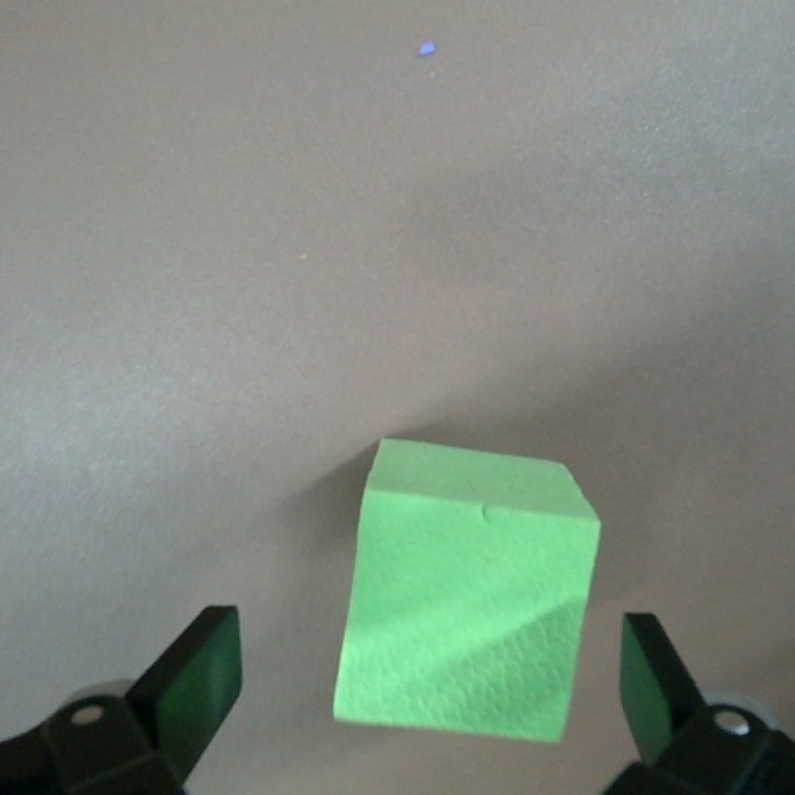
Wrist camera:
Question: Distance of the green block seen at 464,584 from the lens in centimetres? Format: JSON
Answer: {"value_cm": 14.5}

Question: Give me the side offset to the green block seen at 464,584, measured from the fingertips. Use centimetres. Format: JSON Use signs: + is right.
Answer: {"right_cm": 0.9}

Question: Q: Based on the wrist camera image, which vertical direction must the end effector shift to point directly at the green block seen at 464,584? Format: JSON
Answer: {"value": "up"}

